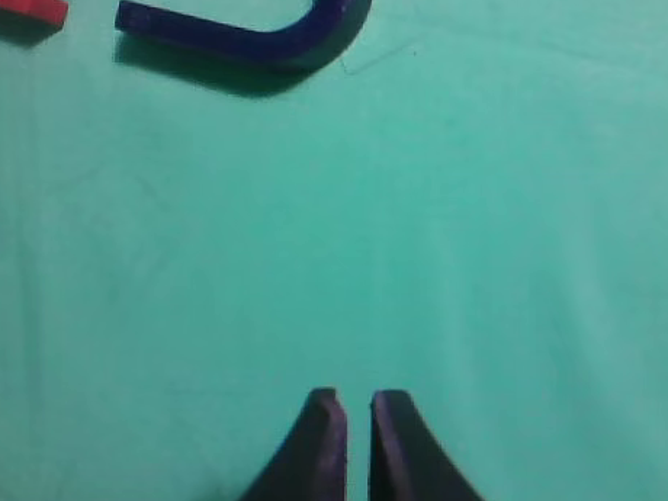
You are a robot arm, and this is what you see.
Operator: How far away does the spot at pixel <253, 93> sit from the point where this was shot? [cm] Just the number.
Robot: 28.5
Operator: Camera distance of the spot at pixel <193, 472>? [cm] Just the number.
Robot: 29.1
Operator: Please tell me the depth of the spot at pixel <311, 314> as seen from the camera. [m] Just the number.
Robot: 0.282
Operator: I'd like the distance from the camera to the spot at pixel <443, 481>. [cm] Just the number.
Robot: 8.8
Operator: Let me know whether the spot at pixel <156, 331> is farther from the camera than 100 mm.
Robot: Yes.
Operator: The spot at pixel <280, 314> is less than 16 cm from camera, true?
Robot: No.
